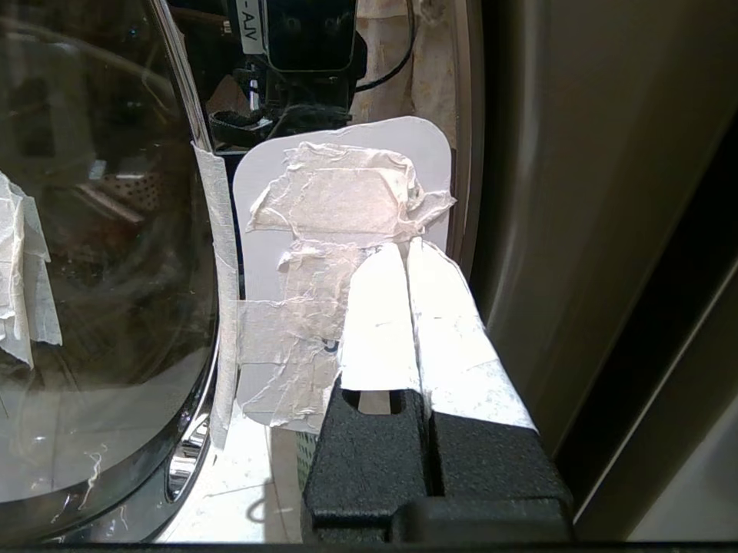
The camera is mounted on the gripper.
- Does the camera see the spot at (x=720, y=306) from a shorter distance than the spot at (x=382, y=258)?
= No.
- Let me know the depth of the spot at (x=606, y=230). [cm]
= 13.4
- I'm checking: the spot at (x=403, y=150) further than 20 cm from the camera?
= No.
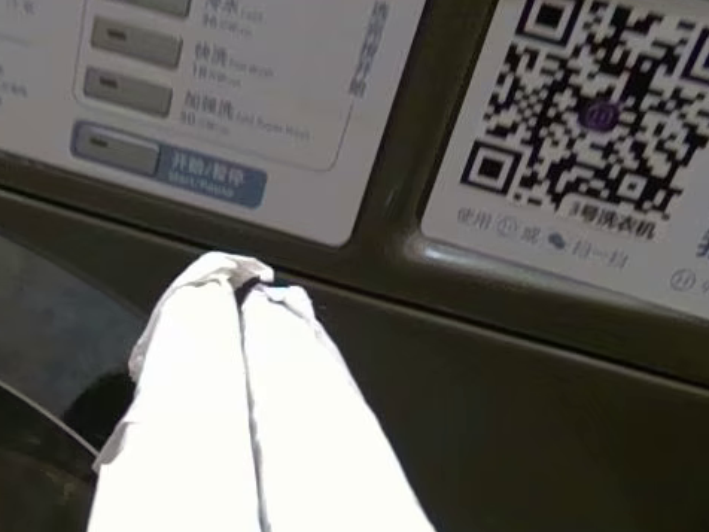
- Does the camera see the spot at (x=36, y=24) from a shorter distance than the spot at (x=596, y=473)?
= Yes.
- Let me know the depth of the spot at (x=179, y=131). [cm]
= 28.7
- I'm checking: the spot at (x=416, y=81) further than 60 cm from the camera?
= No.
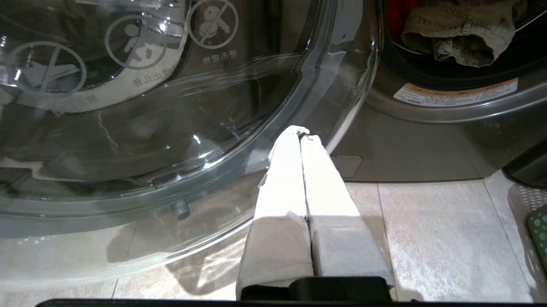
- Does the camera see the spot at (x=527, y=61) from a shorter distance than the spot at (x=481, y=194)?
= Yes.
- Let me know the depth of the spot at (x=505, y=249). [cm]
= 71.9
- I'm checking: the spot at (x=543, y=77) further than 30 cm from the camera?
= Yes.
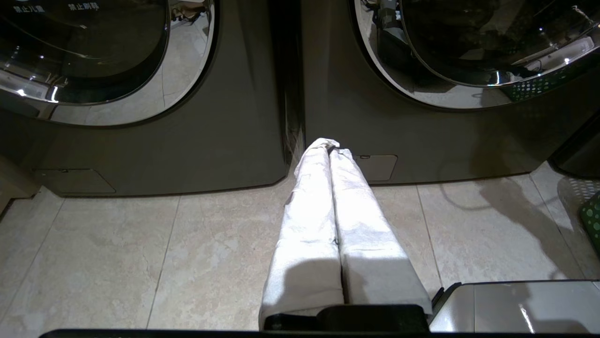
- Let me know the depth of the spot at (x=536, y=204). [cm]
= 80.8
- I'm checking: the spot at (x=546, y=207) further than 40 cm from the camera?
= Yes.
